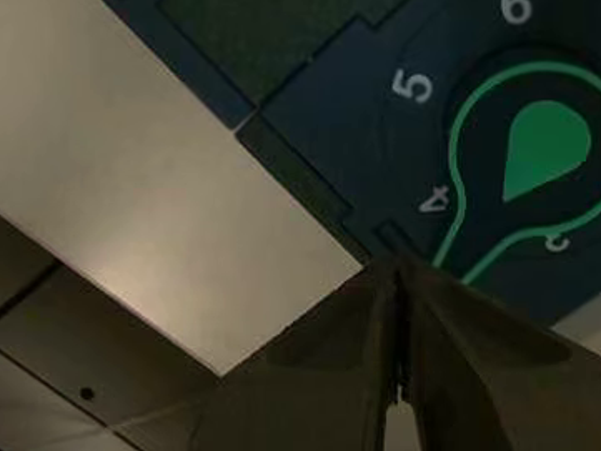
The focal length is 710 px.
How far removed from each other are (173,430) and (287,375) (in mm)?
426

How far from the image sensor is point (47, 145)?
0.308 meters

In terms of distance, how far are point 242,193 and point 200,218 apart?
23 millimetres

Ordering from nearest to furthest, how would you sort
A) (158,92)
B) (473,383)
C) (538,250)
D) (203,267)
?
1. (473,383)
2. (538,250)
3. (158,92)
4. (203,267)

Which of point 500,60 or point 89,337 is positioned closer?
point 500,60

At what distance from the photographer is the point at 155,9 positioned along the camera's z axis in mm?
183

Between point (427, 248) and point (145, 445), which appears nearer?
point (427, 248)

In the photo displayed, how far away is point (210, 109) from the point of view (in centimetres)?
19.2

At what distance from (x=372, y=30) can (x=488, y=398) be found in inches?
4.53

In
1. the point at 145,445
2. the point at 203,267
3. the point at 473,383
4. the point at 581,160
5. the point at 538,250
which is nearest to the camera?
the point at 473,383

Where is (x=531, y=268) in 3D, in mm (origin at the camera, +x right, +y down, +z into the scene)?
(63, 12, 190)

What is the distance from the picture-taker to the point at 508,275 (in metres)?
0.192

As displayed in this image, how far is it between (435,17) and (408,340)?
8.3 centimetres

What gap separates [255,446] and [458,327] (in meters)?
0.039

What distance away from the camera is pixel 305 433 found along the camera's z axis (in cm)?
7.6

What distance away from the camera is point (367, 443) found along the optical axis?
74 mm

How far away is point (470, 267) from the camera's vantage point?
7.12 inches

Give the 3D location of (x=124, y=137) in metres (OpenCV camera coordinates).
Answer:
(-0.072, -0.037, 0.298)

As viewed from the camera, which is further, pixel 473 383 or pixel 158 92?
pixel 158 92

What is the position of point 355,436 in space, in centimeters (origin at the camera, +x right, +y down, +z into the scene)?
(0.6, 2.1, 7.5)

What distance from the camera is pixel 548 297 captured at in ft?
0.632

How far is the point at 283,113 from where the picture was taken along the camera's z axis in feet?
0.613

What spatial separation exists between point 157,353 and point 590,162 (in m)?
0.408
